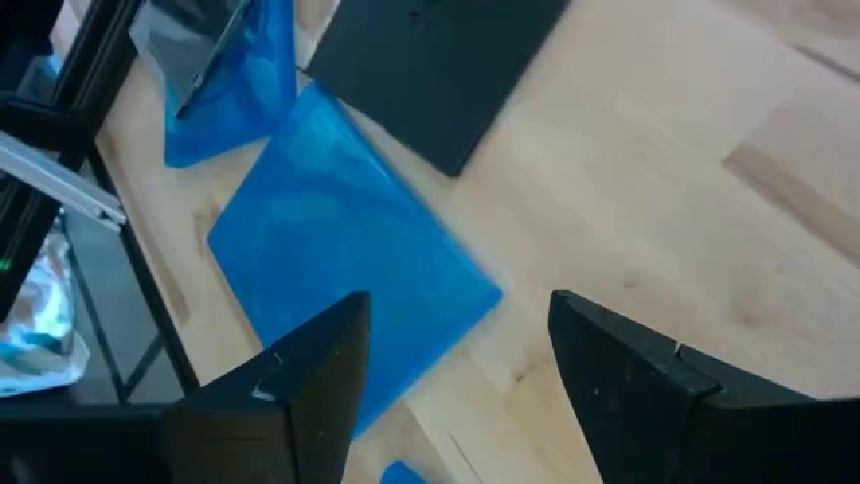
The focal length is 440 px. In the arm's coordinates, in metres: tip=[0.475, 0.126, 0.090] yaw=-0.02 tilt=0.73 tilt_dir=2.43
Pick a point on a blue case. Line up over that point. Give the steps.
Blue case: pixel (327, 233)
Going straight down, the gripper lands at: (579, 301)
Gap right in the picture ≈ -0.145 m
Gap up in the picture ≈ 0.036 m
Picture right, in the arm's axes = (cos(yaw), sin(yaw)) = (cos(-0.02), sin(-0.02)) = (1.000, -0.020)
Picture up, in the arm's axes = (-sin(yaw), cos(yaw)) = (0.020, 1.000)
Move = gap right × picture right + gap up × picture up = -0.145 × (1.000, -0.020) + 0.036 × (0.020, 1.000) = (-0.144, 0.039) m
Goal = tip + move = (0.475, 0.126) + (-0.144, 0.039) = (0.331, 0.165) m
Length of the move = √((-0.144)² + 0.039²) = 0.149 m
Already lined up (within 0.02 m)? 0.149 ≥ 0.02, so no
